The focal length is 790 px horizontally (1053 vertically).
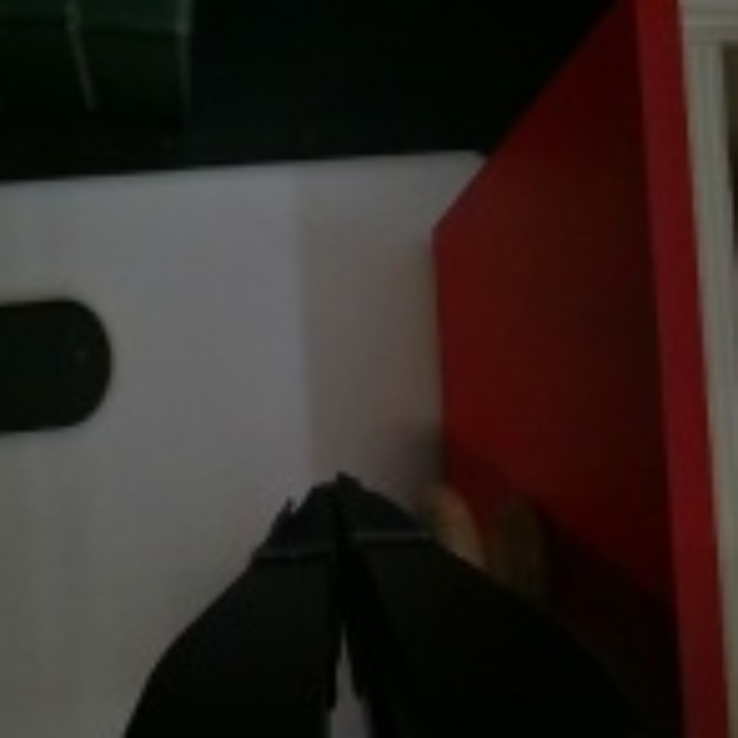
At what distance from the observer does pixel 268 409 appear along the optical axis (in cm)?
18.2

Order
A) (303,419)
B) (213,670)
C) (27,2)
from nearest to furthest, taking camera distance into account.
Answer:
(213,670) → (27,2) → (303,419)

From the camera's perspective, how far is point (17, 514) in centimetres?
16.7

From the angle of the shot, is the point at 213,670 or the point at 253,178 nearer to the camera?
the point at 213,670

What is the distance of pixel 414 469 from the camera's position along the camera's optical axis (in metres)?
0.19

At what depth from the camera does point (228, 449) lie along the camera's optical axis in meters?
0.18

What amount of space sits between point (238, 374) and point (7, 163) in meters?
0.06

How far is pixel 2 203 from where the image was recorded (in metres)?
0.17

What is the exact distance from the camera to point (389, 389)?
18.9cm

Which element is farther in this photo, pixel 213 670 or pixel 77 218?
pixel 77 218

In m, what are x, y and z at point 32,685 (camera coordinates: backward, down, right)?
(-0.165, 0.053, -0.075)

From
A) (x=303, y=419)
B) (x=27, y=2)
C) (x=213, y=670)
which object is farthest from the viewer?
(x=303, y=419)

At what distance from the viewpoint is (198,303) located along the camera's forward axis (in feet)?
0.59

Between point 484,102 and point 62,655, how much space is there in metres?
0.14

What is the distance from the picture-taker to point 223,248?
18.3 cm

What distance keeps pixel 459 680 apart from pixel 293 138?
0.13 meters

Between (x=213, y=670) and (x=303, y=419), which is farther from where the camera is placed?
(x=303, y=419)

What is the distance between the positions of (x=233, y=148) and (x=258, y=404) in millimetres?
45

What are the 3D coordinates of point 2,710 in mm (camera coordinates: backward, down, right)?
(-163, 56, -81)

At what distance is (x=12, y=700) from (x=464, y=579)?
0.12 metres

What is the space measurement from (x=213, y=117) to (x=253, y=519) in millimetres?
71

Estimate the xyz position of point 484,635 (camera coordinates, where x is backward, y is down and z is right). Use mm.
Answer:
(-89, 22, 13)

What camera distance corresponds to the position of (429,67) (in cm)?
19.7
